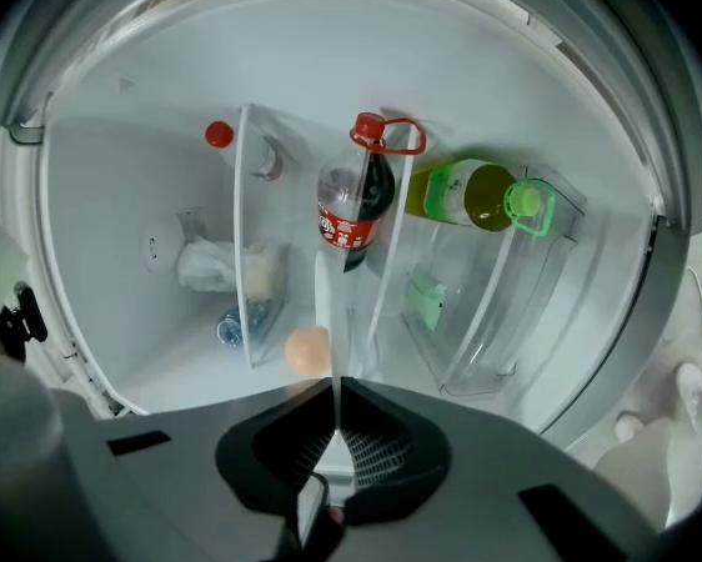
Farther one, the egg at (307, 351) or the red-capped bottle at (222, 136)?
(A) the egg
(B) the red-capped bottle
(B)
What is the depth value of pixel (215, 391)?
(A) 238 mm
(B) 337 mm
(A)
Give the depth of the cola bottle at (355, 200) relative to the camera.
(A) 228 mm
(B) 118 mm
(A)
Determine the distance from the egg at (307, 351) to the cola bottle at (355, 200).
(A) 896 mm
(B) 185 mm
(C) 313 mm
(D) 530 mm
(B)
